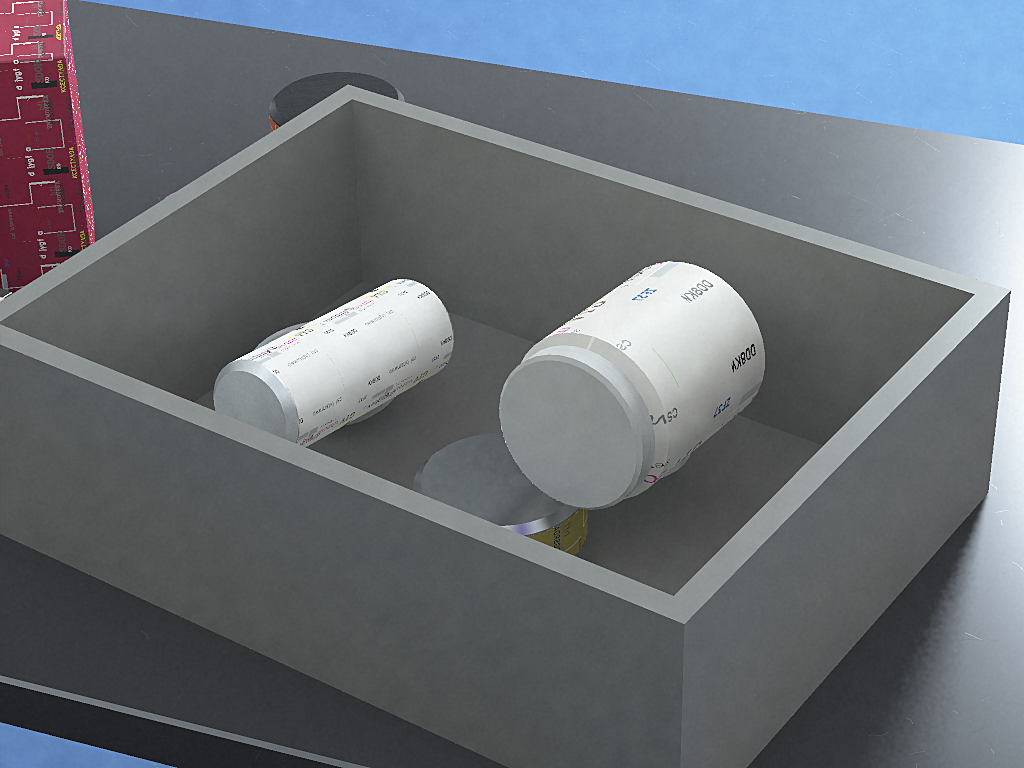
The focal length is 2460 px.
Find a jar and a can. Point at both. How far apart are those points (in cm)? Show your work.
Jar: pixel (632, 385), depth ≈ 111.9 cm
Can: pixel (339, 364), depth ≈ 119.3 cm
Gap in the image plane ≈ 13.9 cm
Depth gap = 119.3 − 111.9 = 7.4 cm
Straight-line distance = √(gap in the image plane² + depth gap²) = √(13.9² + 7.4²) = 15.7 cm
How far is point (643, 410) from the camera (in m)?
1.119
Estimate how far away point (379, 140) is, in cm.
135.4
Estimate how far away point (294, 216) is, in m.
1.340
